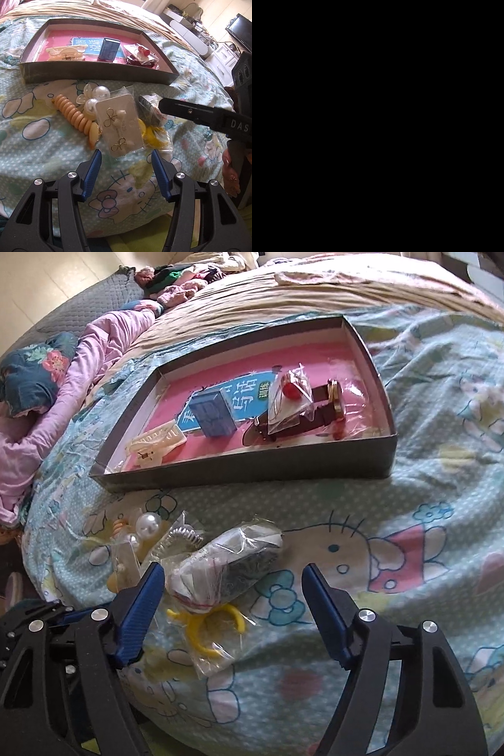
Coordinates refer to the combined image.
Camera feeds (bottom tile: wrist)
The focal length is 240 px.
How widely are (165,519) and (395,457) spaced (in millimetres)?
195

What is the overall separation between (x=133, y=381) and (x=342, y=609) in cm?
60.8

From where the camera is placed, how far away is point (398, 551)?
124mm

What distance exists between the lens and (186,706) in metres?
0.114

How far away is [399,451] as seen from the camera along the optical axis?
0.157 metres

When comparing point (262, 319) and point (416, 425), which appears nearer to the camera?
point (416, 425)

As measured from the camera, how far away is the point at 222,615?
135 mm

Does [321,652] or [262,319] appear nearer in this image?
[321,652]

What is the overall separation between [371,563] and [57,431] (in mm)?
783

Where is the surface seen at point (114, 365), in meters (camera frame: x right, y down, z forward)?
(-0.547, -0.574, 0.730)

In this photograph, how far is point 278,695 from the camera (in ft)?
0.337

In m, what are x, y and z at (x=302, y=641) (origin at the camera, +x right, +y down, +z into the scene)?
(0.030, 0.076, 0.115)

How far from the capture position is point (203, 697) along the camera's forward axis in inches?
4.44

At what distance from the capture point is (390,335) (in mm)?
212

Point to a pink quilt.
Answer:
(3,452)

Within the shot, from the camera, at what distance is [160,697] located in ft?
0.408

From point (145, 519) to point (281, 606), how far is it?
0.122 m

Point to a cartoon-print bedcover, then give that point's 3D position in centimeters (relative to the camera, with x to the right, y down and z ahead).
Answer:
(430,485), at (12.4, -1.3, 13.1)
